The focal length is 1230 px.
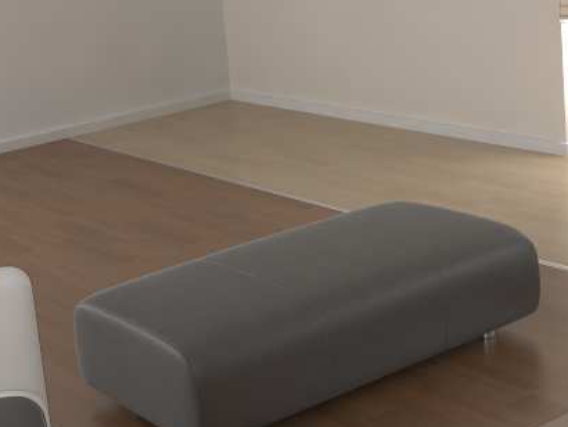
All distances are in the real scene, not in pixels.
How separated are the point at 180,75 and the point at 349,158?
1.89 metres

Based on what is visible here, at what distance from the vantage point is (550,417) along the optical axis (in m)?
3.36

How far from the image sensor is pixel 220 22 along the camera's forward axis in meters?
7.83

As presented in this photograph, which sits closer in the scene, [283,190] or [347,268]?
[347,268]

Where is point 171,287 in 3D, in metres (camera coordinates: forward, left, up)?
(3.53, 0.32, -0.21)

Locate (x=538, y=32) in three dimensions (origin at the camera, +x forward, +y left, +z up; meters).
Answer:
(5.86, -1.20, 0.86)

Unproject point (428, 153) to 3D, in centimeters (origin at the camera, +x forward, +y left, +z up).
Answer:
(617, -72, 30)

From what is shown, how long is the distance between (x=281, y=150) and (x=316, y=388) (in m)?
3.24

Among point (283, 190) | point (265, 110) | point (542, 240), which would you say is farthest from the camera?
point (265, 110)

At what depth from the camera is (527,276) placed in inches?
150

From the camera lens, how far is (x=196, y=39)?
7.73 metres

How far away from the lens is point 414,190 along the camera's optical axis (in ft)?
18.2

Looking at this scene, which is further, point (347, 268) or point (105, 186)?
point (105, 186)

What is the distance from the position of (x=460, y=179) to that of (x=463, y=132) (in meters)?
0.78

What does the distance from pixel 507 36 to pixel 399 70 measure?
2.63 feet

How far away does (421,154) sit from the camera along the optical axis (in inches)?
242

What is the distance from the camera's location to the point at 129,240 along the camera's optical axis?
204 inches

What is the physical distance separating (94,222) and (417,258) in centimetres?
222

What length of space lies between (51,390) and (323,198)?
2078 millimetres

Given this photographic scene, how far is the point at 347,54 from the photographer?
6980 millimetres

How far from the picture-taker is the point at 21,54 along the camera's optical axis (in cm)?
700

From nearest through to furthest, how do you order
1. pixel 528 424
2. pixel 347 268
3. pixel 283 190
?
1. pixel 528 424
2. pixel 347 268
3. pixel 283 190

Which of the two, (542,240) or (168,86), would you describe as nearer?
(542,240)
